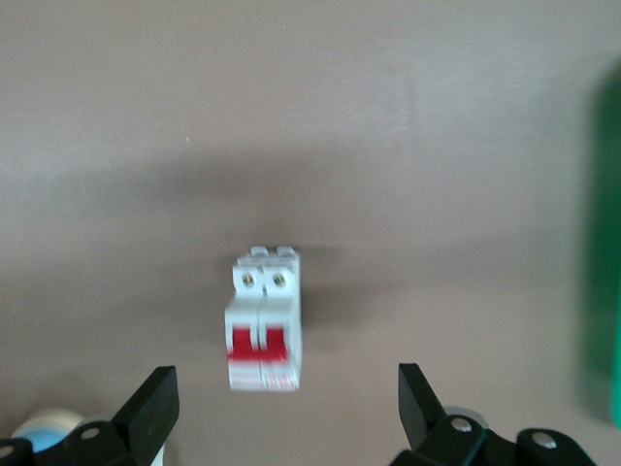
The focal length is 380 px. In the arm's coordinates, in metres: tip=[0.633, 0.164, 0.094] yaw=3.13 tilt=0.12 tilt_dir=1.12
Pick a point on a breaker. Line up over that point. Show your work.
Breaker: pixel (262, 316)
Spot straight below the gripper: (294, 333)
Error right in the image ≈ -0.016 m
Error up in the image ≈ 0.010 m
Image right, in the arm's axes = (cos(yaw), sin(yaw)) = (cos(3.13), sin(3.13)) = (-1.000, 0.012)
Image up, in the arm's axes = (-sin(yaw), cos(yaw)) = (-0.012, -1.000)
Move = error right * image right + error up * image up = -0.016 * (-1.000, 0.012) + 0.010 * (-0.012, -1.000) = (0.016, -0.010) m
Goal = tip + move = (0.633, 0.164) + (0.016, -0.010) = (0.649, 0.154) m
Distance to move = sqrt(0.016^2 + (-0.010)^2) = 0.019 m
Lined up before the move (within 0.02 m)? 0.019 < 0.02, so yes
